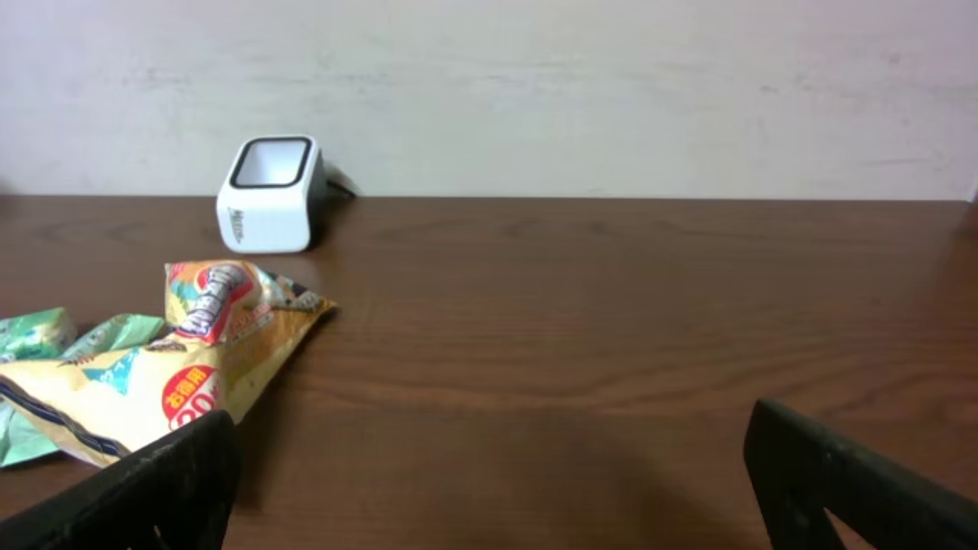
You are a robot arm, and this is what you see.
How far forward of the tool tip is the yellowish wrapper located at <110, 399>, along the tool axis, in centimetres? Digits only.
10.9
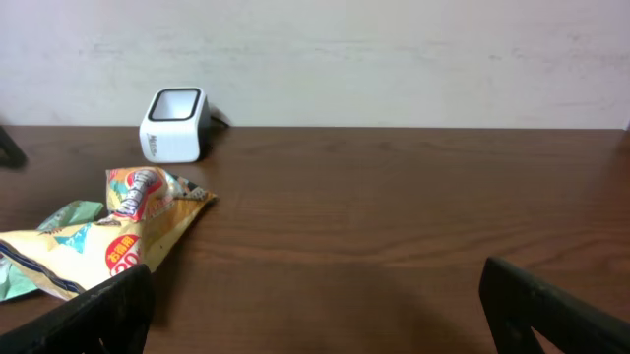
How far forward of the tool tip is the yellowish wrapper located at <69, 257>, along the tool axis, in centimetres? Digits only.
10.9
